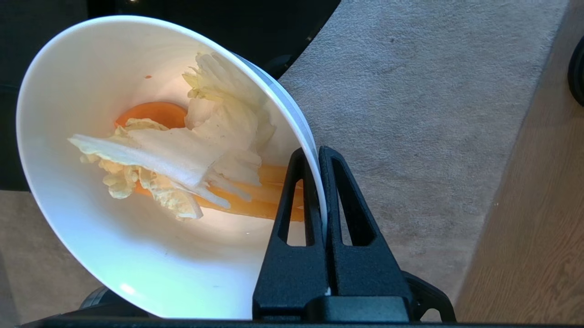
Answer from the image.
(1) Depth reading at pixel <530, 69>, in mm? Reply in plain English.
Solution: The camera is 635 mm from pixel <530, 69>.
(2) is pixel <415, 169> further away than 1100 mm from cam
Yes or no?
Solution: No
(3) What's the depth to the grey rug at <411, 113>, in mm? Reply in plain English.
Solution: Looks like 697 mm.
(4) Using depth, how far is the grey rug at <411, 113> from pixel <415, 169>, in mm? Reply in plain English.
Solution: Approximately 144 mm.
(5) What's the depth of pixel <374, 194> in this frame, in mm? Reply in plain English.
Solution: 778 mm or so.
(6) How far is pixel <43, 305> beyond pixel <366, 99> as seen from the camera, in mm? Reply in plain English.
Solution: 357 mm farther.
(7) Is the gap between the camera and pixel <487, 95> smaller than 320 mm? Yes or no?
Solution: No
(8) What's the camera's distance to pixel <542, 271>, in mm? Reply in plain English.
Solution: I'd estimate 793 mm.
